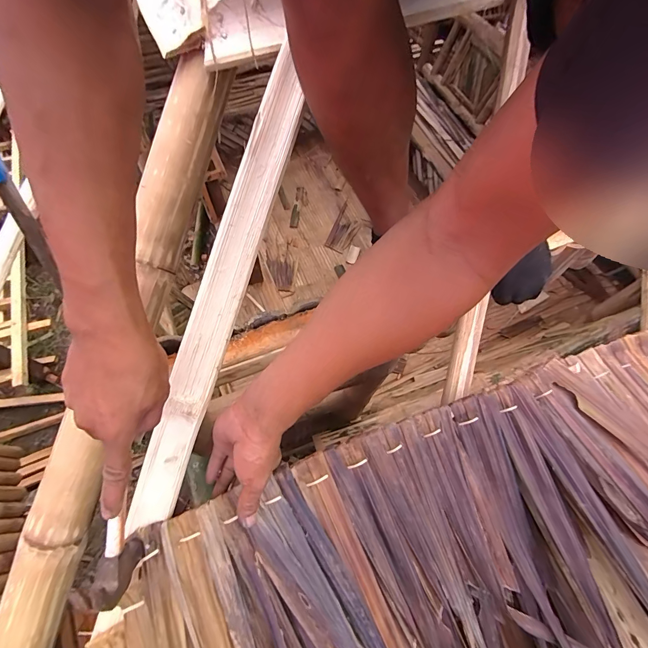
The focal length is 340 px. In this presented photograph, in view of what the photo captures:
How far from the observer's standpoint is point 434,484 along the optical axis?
40.6 cm

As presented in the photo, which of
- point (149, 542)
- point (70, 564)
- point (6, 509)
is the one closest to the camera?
point (149, 542)

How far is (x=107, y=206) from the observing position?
0.237 meters

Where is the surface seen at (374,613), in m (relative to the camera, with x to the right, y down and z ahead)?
(0.053, 0.305, 0.362)

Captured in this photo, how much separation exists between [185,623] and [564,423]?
18.68 inches

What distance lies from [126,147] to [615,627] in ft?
2.249

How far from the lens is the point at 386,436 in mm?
404

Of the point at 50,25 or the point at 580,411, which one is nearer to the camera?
the point at 50,25

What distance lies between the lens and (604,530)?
1.261 feet

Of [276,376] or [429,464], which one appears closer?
[276,376]

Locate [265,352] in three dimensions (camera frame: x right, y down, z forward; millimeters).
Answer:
(-85, 41, 494)

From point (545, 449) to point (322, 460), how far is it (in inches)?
10.53

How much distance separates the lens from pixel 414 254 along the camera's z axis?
0.240 metres

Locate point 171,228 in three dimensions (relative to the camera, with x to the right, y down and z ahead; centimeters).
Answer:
(-17.8, -11.1, 39.9)

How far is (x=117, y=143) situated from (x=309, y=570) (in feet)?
1.424

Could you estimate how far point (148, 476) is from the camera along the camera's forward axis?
36.8 cm

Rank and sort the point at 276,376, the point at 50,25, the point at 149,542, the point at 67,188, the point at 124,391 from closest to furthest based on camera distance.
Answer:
1. the point at 50,25
2. the point at 67,188
3. the point at 124,391
4. the point at 276,376
5. the point at 149,542

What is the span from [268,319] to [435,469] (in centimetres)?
30.4

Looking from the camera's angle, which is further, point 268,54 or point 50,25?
point 268,54

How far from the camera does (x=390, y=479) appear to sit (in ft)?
1.317

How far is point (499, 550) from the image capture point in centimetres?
40.2

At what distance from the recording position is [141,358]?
270 millimetres

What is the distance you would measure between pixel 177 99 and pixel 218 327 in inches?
10.37
